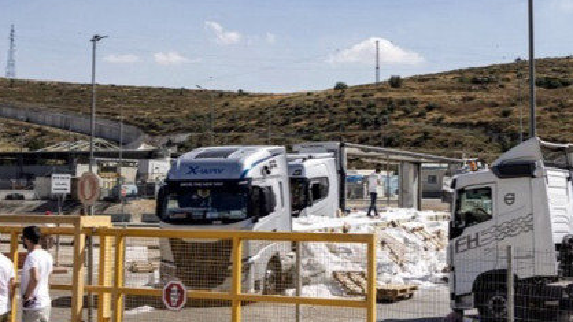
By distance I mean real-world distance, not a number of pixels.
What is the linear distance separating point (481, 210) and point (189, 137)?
6658 centimetres

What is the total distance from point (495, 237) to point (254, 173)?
16.3 ft

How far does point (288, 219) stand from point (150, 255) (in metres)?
6.81

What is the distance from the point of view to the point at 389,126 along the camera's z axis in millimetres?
75696

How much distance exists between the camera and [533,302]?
12.8 metres

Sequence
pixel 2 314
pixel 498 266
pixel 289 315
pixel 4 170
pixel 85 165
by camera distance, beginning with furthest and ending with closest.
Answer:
pixel 4 170 > pixel 85 165 > pixel 498 266 > pixel 289 315 > pixel 2 314

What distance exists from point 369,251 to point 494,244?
18.7 ft

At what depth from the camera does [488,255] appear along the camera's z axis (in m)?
12.9

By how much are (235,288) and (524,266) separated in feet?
20.4

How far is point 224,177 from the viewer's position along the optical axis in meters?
15.5

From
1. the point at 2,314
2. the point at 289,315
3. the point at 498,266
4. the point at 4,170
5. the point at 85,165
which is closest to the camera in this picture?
the point at 2,314

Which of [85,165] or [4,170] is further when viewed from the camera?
[4,170]

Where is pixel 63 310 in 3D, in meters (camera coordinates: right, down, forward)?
(-3.09, 2.07, 11.06)

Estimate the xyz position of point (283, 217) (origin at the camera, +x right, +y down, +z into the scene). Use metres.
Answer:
(-0.07, 1.16, 16.37)

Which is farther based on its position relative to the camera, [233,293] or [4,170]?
[4,170]

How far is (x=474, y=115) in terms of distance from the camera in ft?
252

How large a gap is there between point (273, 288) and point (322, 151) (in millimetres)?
17573

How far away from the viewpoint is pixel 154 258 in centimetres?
1016

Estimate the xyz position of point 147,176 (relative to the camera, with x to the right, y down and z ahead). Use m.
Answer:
(-8.82, 0.96, 50.80)

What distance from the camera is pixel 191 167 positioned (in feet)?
52.0

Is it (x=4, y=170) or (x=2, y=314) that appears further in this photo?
(x=4, y=170)

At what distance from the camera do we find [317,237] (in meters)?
8.02

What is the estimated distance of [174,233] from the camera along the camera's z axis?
8680 millimetres
